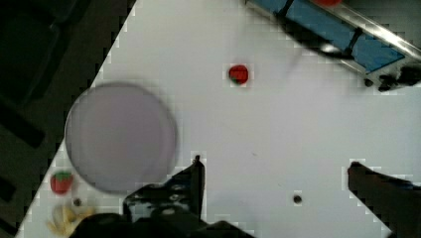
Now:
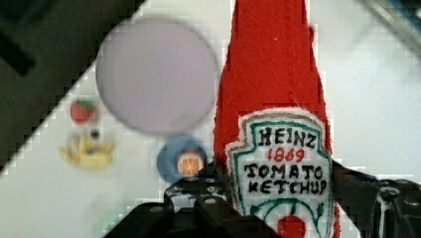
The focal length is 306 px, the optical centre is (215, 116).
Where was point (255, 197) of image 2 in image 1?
out of view
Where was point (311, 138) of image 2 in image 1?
out of view
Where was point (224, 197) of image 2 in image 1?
on the gripper
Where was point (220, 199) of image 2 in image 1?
on the gripper
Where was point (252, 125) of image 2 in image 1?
out of view
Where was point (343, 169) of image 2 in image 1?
on the gripper
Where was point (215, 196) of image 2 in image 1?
on the gripper
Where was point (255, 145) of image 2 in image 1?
out of view
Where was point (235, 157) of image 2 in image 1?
out of view
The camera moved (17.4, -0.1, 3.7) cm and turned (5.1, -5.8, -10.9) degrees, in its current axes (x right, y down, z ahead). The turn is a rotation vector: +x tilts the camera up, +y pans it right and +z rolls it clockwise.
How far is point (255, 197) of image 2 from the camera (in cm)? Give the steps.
In image 1: out of view, so can't triangulate
Estimated depth ≈ 14.2 cm
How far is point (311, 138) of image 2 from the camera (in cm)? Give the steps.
In image 1: out of view, so can't triangulate
Estimated depth ≈ 14.5 cm
